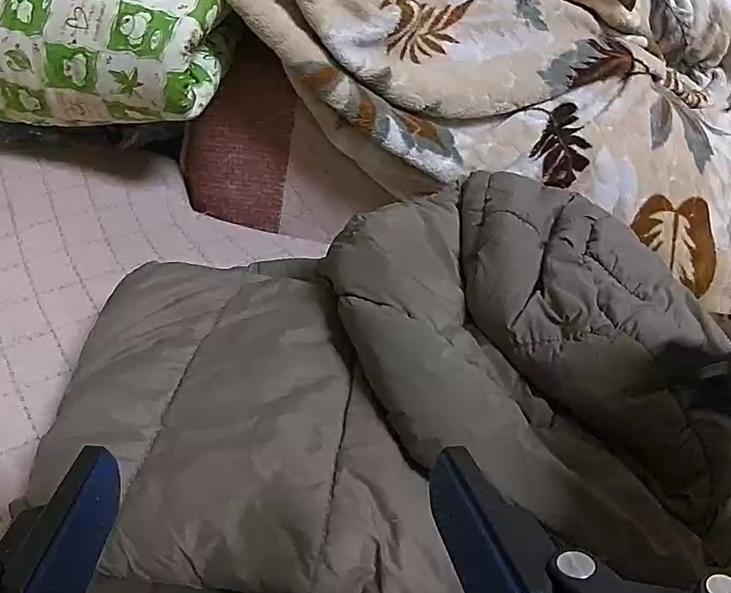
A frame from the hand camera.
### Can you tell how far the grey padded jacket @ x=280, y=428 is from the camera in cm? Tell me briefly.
Around 20.2 cm.

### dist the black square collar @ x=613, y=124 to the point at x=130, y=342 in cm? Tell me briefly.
I'd need a view that shows the black square collar, and this one doesn't.

